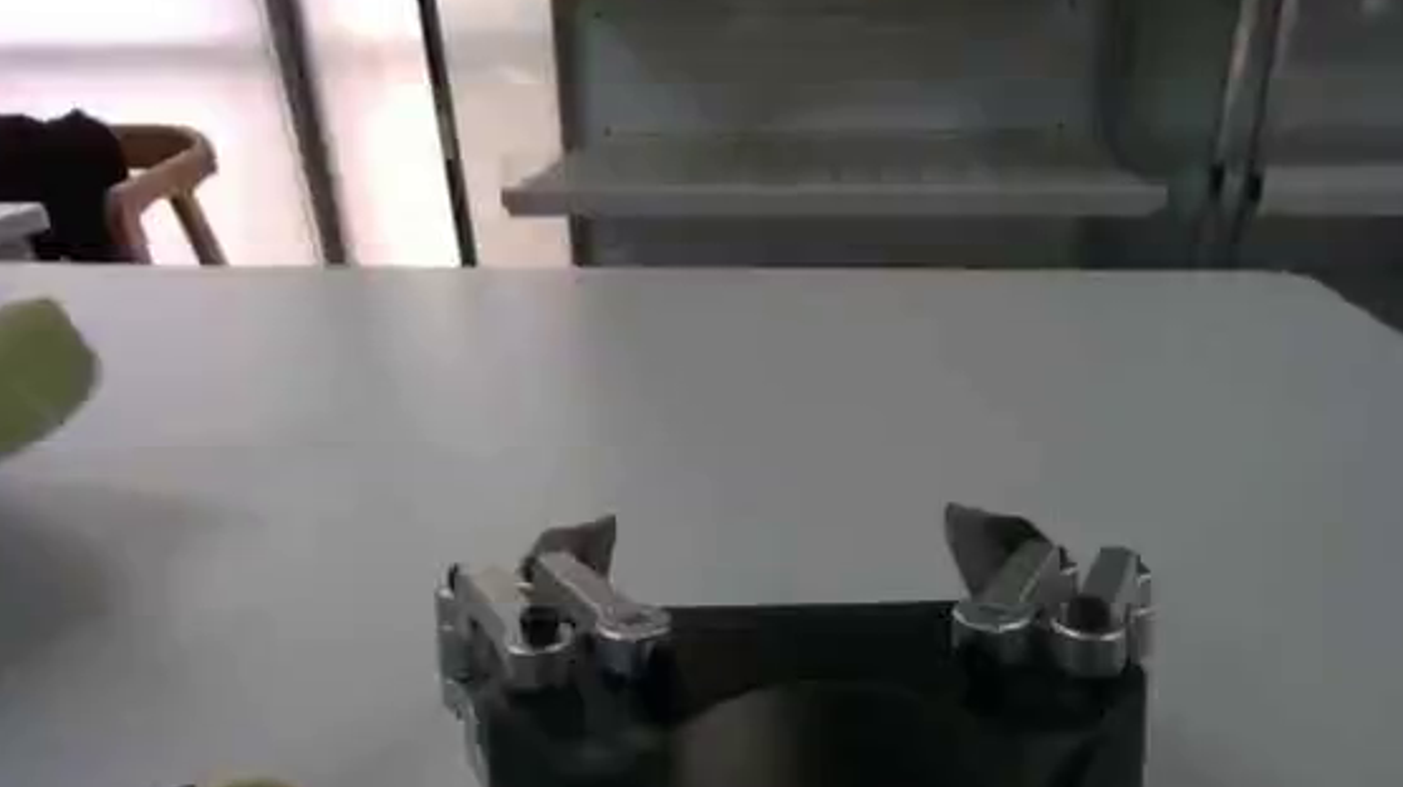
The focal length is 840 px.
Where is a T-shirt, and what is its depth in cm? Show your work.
Pixel: (6, 379)
Edges: (23, 301), (23, 447)
Apparent size = 447 - 301 = 146 px
Real size ≈ 5.7 cm
Depth = focal length · real size / apparent size = 840 · 5.7 / 146 = 32.8 cm
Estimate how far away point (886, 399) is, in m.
0.424
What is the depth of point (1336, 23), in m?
1.300
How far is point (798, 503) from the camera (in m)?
0.341
